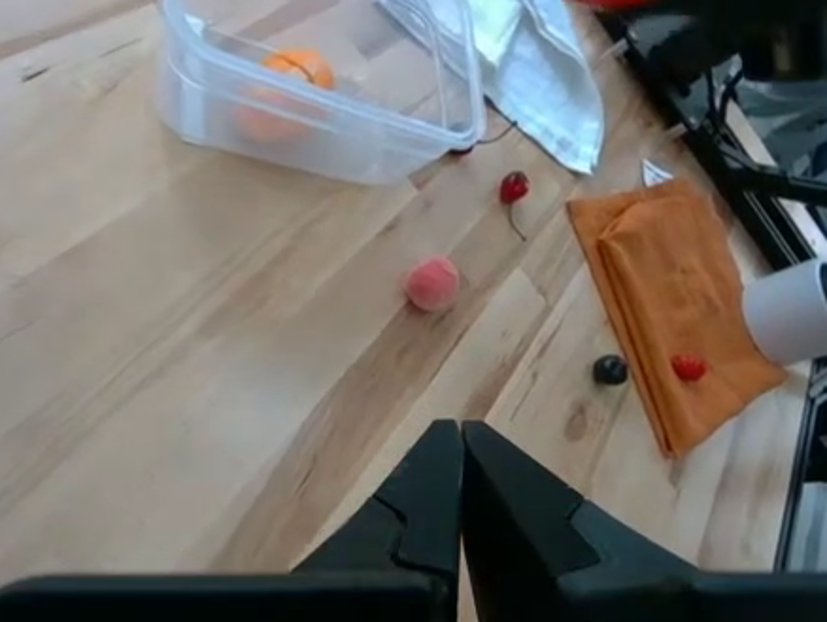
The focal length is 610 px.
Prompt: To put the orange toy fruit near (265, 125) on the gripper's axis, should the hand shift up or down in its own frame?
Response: Shift up.

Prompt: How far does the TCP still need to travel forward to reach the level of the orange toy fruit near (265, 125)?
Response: It's 23.5 cm.

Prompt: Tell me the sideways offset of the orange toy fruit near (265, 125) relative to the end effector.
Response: It comes to 8.7 cm to the left.

